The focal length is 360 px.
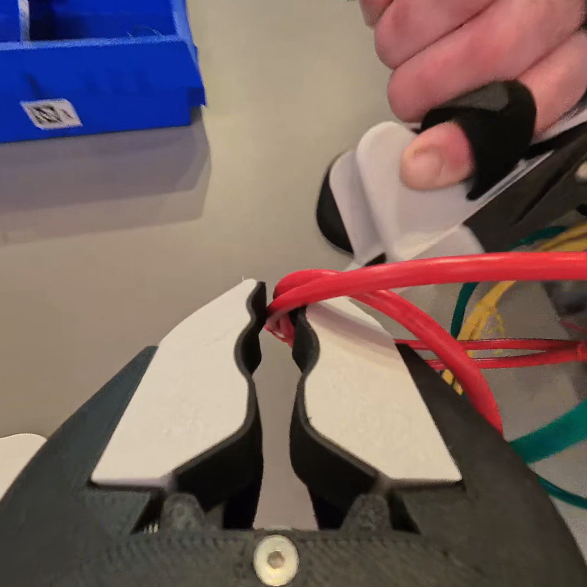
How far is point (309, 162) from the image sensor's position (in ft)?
1.370

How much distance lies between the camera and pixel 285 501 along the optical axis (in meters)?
0.283

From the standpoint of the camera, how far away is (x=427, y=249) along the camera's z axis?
0.129m

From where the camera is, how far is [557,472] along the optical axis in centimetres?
32.6

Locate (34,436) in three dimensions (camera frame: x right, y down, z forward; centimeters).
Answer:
(-20.5, 11.4, 26.9)

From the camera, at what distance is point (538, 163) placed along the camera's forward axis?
12.4cm

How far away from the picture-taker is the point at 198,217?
37.0 cm

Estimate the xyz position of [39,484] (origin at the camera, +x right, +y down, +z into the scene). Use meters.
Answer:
(-0.044, 0.033, 0.058)

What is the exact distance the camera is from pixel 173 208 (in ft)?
1.210

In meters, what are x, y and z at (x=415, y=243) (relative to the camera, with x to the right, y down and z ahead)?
(0.044, -0.018, 0.134)

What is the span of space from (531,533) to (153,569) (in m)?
0.056

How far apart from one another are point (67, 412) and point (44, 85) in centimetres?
28.6

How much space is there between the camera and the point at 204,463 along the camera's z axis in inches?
2.48

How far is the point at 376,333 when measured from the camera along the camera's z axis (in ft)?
0.323

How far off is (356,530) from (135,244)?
0.347m

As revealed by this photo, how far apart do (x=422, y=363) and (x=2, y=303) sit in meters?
0.363
